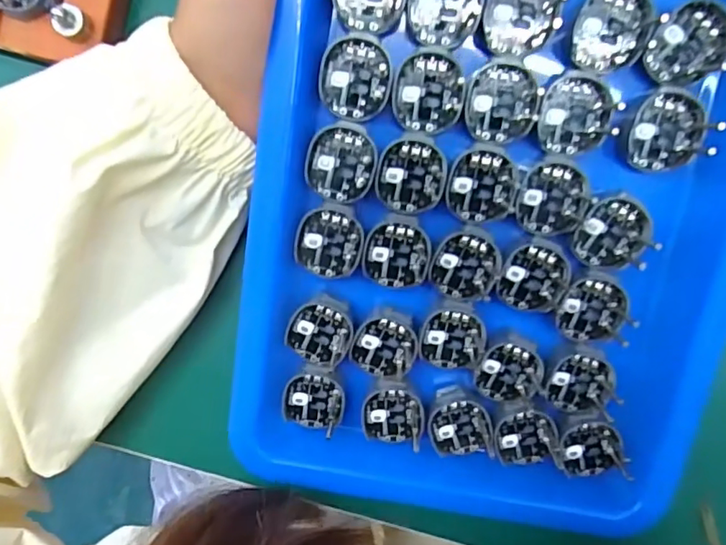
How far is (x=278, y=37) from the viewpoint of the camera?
183 mm

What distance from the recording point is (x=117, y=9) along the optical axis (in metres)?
0.221

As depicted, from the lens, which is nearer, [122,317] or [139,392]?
[122,317]

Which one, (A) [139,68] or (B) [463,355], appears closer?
(A) [139,68]

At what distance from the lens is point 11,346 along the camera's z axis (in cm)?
18.6

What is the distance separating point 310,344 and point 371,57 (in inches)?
4.38

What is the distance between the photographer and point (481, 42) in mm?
194

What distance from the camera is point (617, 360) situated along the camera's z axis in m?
0.228

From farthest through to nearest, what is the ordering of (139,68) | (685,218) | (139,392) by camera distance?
(139,392) > (685,218) > (139,68)

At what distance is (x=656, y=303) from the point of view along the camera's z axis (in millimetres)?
218

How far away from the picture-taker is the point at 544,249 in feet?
0.689

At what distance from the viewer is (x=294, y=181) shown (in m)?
0.201

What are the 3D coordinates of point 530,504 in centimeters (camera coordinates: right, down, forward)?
(6.9, 9.6, 23.1)

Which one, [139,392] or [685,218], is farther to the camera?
[139,392]

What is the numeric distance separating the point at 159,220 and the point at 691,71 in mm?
196

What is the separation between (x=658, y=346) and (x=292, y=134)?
0.161 metres

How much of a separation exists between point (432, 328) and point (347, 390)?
4.7cm

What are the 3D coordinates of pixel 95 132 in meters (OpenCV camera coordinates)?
(-0.085, -0.044, 0.175)

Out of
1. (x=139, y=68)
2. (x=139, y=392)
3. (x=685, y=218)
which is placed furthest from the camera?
(x=139, y=392)

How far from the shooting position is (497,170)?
20.5 cm

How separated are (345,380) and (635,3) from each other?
176mm

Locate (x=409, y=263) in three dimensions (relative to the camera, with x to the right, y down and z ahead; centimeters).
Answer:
(1.8, -0.3, 21.4)

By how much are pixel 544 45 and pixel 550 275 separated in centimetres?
8.3
